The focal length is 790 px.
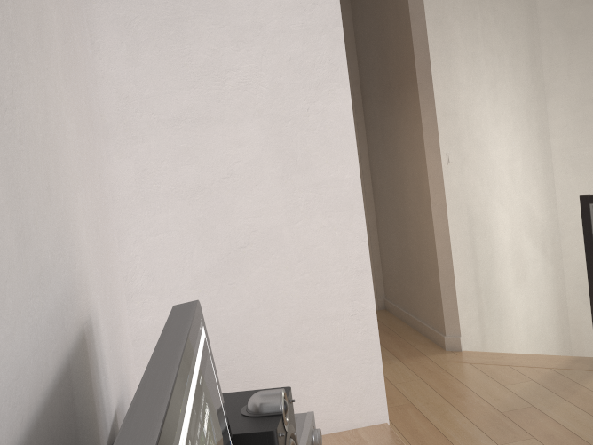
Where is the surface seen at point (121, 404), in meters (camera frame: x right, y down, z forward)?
(-0.32, 0.33, 1.45)

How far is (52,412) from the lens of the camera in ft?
2.56

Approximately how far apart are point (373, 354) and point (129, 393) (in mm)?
639

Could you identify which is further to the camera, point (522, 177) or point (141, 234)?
point (522, 177)

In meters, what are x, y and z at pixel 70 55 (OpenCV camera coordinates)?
(-0.39, -0.29, 1.35)

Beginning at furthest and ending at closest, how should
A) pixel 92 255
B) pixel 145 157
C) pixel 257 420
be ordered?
pixel 145 157 > pixel 92 255 > pixel 257 420

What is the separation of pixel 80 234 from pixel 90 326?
14cm

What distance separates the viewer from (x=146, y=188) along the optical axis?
1.87 m

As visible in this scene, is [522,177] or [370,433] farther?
[522,177]

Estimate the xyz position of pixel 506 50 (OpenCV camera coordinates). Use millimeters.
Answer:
(1667, -1367, 6141)

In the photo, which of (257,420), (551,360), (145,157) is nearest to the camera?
(257,420)

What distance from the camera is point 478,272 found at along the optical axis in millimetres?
5490

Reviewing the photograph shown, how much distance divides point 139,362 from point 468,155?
3.95 m

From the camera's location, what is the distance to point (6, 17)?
796 millimetres

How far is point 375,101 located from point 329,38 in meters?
4.32

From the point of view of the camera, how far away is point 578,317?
707 cm

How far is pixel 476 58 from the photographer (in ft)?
18.5

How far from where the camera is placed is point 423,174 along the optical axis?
5245 mm

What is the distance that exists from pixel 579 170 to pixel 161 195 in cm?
585

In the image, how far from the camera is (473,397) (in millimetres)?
4303

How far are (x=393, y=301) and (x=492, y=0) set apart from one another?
2523 mm

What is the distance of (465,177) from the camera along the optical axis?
17.7 feet

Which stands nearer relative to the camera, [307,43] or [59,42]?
[59,42]
